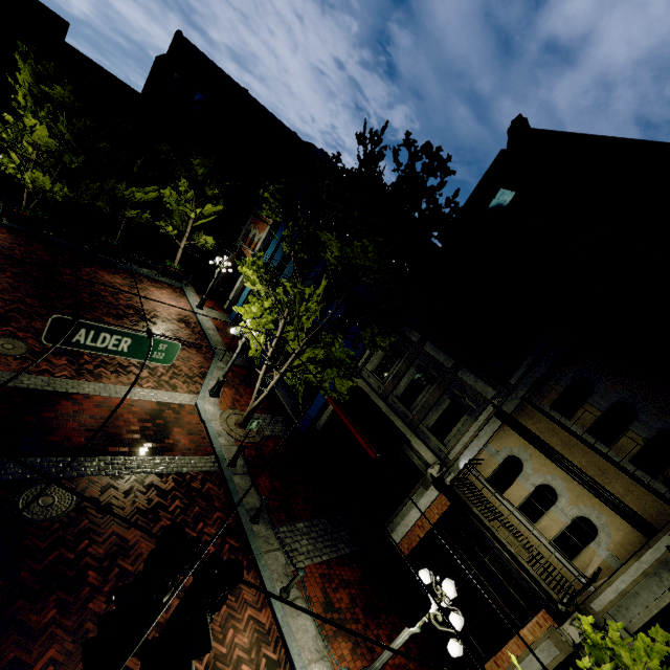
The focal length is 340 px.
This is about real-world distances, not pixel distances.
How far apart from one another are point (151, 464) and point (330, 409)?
7085mm

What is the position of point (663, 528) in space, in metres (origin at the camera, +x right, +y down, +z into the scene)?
(6.93, 4.08, 7.07)

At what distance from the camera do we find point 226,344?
1831cm

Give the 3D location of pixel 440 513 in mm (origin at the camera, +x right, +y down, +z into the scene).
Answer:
(3192, 5416, 10164)

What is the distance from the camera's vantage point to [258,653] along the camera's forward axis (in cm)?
690

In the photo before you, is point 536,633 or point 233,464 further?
point 233,464

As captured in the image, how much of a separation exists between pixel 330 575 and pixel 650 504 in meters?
7.98

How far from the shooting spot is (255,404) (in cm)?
1248

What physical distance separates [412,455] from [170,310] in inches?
580

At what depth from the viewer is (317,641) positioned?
25.0ft

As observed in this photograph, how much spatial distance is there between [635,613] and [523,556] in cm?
221

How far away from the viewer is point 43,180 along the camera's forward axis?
1619cm

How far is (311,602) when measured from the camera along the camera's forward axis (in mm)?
8352

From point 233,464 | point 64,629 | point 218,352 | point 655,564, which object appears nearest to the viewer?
point 64,629

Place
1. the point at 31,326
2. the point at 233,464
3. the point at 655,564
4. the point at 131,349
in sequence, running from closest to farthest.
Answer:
the point at 131,349
the point at 655,564
the point at 233,464
the point at 31,326

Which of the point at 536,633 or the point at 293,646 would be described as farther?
the point at 536,633

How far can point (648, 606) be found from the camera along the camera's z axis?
7.00m

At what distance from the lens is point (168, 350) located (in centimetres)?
555

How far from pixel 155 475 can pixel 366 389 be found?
7480 millimetres

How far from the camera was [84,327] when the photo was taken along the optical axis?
15.4 ft

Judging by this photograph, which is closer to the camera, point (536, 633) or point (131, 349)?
point (131, 349)

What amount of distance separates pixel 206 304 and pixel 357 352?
12656 millimetres

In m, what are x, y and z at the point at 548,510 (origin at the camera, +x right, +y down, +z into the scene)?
(5.62, 4.63, 8.84)
